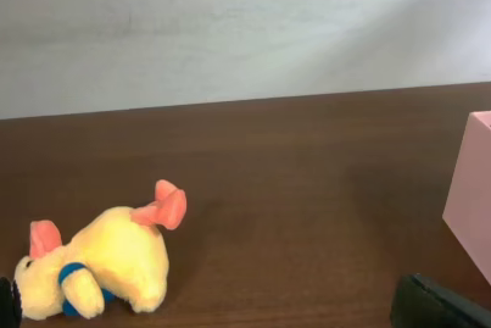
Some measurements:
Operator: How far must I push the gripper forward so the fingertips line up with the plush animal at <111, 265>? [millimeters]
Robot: The plush animal at <111, 265> is 149 millimeters ahead.
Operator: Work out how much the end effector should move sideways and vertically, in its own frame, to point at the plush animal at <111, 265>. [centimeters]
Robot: Move 6.9 centimeters to the left and 12.3 centimeters down.
